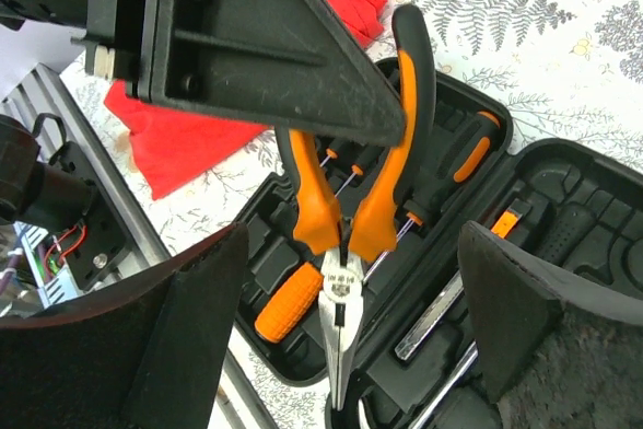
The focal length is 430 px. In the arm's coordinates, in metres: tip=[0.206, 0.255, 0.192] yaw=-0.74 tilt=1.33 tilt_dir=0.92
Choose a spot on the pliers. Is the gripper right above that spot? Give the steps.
Pliers: at (348, 243)
Where the gripper would land: (360, 238)
Gap right in the image ≈ -0.007 m
Gap up in the image ≈ 0.000 m
Image right, in the arm's axes = (cos(yaw), sin(yaw)) = (cos(-0.74), sin(-0.74)) = (0.738, -0.674)
Image up, in the arm's axes = (-sin(yaw), cos(yaw)) = (0.674, 0.738)
Move = gap right × image right + gap up × image up = -0.007 × (0.738, -0.674) + 0.000 × (0.674, 0.738) = (-0.005, 0.005) m
Goal = tip + move = (0.206, 0.255) + (-0.005, 0.005) = (0.201, 0.260) m
Distance to move = √((-0.005)² + 0.005²) = 0.007 m
Lined up (within 0.02 m)? 0.007 < 0.02, so yes
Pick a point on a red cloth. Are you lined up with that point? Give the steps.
Red cloth: at (176, 145)
Where the gripper would land: (360, 238)
Gap right in the image ≈ -0.244 m
Gap up in the image ≈ 0.163 m
Image right, in the arm's axes = (cos(yaw), sin(yaw)) = (cos(-0.74), sin(-0.74)) = (0.738, -0.674)
Image up, in the arm's axes = (-sin(yaw), cos(yaw)) = (0.674, 0.738)
Move = gap right × image right + gap up × image up = -0.244 × (0.738, -0.674) + 0.163 × (0.674, 0.738) = (-0.070, 0.285) m
Goal = tip + move = (0.206, 0.255) + (-0.070, 0.285) = (0.136, 0.540) m
Distance to move = √((-0.070)² + 0.285²) = 0.293 m
Lined up (within 0.02 m)? 0.293 ≥ 0.02, so no
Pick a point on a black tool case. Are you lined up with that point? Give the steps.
Black tool case: at (596, 219)
Where the gripper would land: (360, 238)
Gap right in the image ≈ 0.106 m
Gap up in the image ≈ 0.047 m
Image right, in the arm's axes = (cos(yaw), sin(yaw)) = (cos(-0.74), sin(-0.74)) = (0.738, -0.674)
Image up, in the arm's axes = (-sin(yaw), cos(yaw)) = (0.674, 0.738)
Move = gap right × image right + gap up × image up = 0.106 × (0.738, -0.674) + 0.047 × (0.674, 0.738) = (0.110, -0.037) m
Goal = tip + move = (0.206, 0.255) + (0.110, -0.037) = (0.316, 0.218) m
Distance to move = √(0.110² + (-0.037)²) = 0.116 m
Lined up (within 0.02 m)? 0.116 ≥ 0.02, so no
